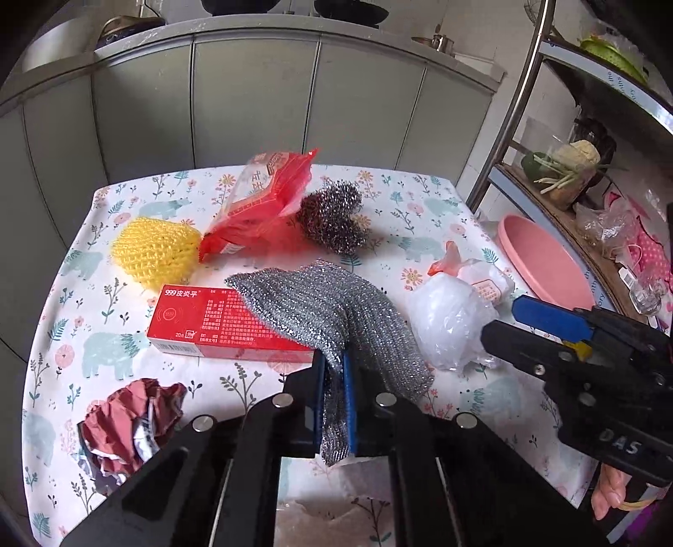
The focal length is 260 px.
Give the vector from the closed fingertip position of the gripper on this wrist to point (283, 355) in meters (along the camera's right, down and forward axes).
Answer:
(-0.029, 0.006, 0.014)

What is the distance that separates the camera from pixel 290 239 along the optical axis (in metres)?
0.228

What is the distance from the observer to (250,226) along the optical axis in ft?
0.625

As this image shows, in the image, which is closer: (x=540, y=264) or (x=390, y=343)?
(x=390, y=343)

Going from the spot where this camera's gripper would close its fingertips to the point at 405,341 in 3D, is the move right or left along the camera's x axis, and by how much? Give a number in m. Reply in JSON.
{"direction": "right", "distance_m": 0.044}

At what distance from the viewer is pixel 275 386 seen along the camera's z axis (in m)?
0.144

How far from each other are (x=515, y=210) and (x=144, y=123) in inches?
55.46

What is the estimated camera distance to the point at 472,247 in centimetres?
28.1

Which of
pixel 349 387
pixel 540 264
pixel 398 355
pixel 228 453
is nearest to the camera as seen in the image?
pixel 228 453

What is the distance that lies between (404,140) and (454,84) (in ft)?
1.118

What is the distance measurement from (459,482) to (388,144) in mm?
1062

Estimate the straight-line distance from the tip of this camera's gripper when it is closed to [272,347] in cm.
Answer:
3.5

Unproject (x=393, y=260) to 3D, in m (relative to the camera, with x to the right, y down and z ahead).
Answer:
(0.055, -0.024, 0.237)

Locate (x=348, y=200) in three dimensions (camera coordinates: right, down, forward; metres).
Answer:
(0.011, -0.068, 0.199)

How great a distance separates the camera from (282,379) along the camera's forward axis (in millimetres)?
148

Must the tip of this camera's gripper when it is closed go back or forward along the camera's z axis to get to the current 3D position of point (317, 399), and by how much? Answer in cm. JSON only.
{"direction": "back", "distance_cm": 4.9}

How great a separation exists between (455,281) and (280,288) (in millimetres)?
114

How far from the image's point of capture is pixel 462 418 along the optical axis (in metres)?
0.067

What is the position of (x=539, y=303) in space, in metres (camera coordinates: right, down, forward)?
(0.129, 0.011, 0.126)

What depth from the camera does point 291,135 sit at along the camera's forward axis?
0.785m

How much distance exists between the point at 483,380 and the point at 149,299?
264 mm

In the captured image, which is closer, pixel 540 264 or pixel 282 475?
pixel 282 475

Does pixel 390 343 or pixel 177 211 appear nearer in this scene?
pixel 390 343

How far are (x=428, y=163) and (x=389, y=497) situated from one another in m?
1.175

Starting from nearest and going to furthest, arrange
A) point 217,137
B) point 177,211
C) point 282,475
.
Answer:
point 282,475 < point 177,211 < point 217,137

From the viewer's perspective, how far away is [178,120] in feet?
1.979

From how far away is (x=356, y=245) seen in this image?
0.217 m
